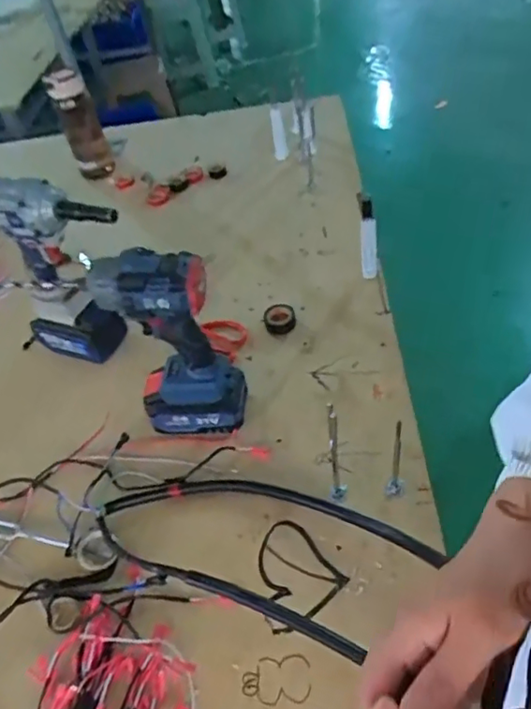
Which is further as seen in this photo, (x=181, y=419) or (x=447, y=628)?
(x=181, y=419)

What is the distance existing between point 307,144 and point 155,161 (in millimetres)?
440

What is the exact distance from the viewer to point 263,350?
0.85 meters

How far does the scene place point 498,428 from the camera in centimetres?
38.8

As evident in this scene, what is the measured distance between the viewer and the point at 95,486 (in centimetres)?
70.7

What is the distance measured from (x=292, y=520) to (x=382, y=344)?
298 mm

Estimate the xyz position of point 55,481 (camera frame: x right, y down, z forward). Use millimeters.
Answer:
(-263, 160, 735)

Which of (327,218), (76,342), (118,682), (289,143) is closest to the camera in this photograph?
(118,682)

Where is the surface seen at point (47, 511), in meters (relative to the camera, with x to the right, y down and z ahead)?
(-0.262, 0.189, 0.703)

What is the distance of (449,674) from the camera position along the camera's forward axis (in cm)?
25.4

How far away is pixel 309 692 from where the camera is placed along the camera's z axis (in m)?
0.53

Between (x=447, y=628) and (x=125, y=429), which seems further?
(x=125, y=429)

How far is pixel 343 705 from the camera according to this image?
0.52 metres

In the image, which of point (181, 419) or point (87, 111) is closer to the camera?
point (181, 419)

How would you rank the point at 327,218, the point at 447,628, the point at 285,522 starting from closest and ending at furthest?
the point at 447,628 < the point at 285,522 < the point at 327,218

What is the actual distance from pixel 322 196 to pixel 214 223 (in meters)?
0.20

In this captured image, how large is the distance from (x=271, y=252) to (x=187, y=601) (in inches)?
24.37

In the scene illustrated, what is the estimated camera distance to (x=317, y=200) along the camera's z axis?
1.09m

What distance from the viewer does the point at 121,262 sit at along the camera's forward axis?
0.61 meters

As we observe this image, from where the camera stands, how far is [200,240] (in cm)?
112.0

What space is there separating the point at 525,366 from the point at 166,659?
1.85m

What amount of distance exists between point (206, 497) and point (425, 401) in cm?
163.8

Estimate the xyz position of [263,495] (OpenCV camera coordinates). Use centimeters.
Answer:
(-0.2, 16.5, 67.6)
